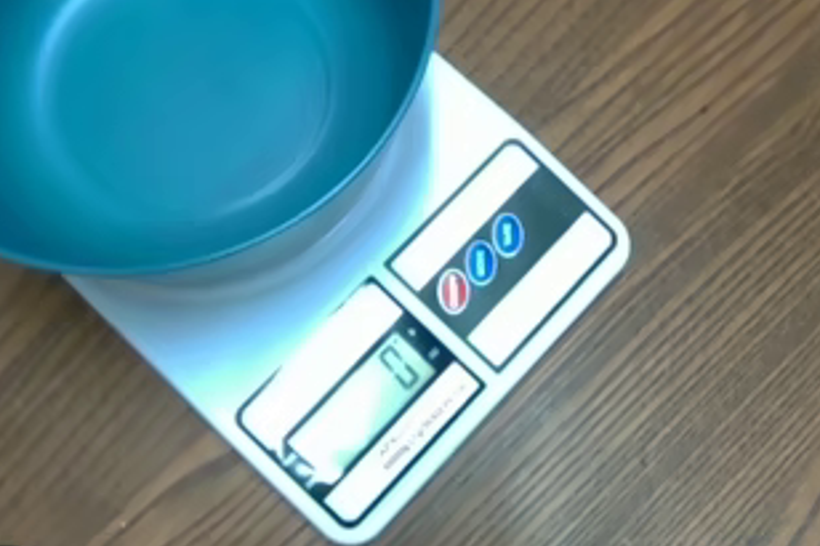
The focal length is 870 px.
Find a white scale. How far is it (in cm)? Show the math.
Position in the image: (344, 355)
Edge pixels: (208, 421), (511, 118)
Apparent span = sqrt((511 - 208)**2 + (421 - 118)**2) = 429 px
Real span ~ 15.2 cm
Depth = focal length * real span / apparent span = 870 * 15.2 / 429 = 30.8 cm
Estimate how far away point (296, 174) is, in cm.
29.3
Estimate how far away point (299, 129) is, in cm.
29.7
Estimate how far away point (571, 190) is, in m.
0.32
